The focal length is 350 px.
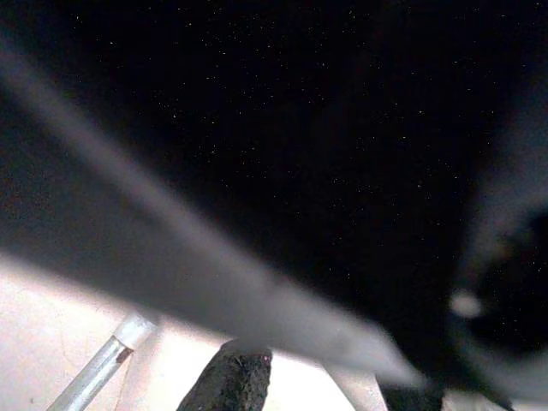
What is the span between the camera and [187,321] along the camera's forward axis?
0.223 feet

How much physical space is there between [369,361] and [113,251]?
0.051 m

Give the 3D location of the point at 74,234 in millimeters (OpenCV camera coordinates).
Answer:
(-36, 5, 62)

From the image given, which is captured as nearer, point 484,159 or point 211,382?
point 211,382

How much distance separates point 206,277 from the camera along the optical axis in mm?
62

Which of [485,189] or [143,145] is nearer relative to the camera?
[143,145]

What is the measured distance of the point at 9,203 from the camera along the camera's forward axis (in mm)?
59

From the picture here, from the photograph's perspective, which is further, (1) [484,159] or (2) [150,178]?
(1) [484,159]

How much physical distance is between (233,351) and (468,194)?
73 millimetres

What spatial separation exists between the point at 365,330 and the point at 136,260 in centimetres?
4.4

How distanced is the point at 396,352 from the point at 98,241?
60 millimetres

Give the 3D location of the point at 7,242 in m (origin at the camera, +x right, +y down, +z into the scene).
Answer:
(-0.048, 0.007, 0.062)

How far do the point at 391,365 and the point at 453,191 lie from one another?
52 mm

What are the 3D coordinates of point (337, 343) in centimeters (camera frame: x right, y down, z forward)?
(1.1, 2.5, 6.3)

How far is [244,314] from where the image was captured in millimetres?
65

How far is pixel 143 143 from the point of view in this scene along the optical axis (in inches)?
2.40

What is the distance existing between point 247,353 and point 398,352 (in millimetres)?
30

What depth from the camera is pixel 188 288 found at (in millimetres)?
63

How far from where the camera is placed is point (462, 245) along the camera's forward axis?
3.55 inches

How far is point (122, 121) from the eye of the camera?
0.198 ft

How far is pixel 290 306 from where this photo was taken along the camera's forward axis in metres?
0.064
